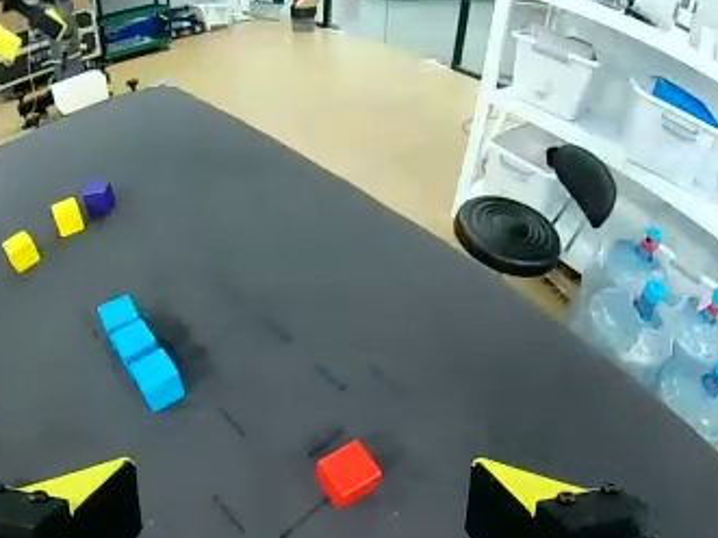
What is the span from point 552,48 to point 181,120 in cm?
111.4

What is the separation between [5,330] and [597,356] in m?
0.579

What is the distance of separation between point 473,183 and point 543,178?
32.4cm

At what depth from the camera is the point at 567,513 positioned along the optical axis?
0.221 ft

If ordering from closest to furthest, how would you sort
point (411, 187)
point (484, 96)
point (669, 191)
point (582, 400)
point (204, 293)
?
point (582, 400)
point (204, 293)
point (669, 191)
point (484, 96)
point (411, 187)

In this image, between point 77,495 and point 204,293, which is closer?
point 77,495

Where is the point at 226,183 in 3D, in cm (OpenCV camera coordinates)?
(-16.4, -10.9, 55.2)

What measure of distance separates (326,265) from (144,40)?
12.827 ft

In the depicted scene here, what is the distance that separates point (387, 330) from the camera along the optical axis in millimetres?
400

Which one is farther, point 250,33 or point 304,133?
point 250,33

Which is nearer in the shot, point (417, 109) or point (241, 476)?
point (241, 476)

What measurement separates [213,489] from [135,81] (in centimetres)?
295.2

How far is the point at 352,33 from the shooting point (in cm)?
368.5

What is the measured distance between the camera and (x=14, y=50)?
291 mm

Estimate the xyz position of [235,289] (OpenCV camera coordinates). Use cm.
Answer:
(-11.5, 1.9, 41.8)

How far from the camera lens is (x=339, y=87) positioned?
9.125 feet

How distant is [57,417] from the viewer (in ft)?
0.961

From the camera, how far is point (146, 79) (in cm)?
282.9

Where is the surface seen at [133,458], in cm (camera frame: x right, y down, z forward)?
(-16.2, 13.6, 28.1)

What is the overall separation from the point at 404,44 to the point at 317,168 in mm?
3332

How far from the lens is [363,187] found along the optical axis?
76.01 inches

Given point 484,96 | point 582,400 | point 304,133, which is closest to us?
point 582,400

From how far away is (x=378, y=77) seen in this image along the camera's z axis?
9.870 feet
